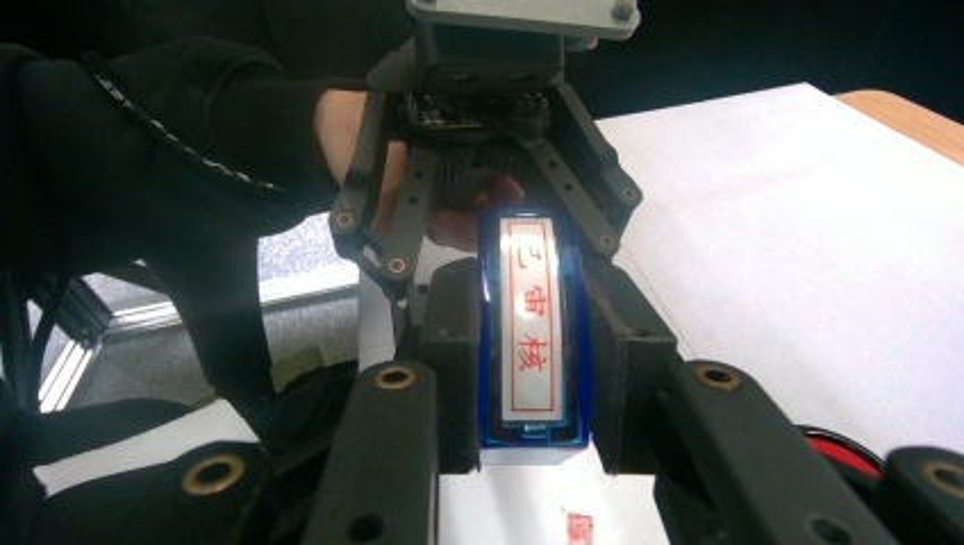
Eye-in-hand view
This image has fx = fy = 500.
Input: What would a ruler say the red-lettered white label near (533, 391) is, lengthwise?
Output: ~1.5 inches
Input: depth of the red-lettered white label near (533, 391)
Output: ~3.3 inches
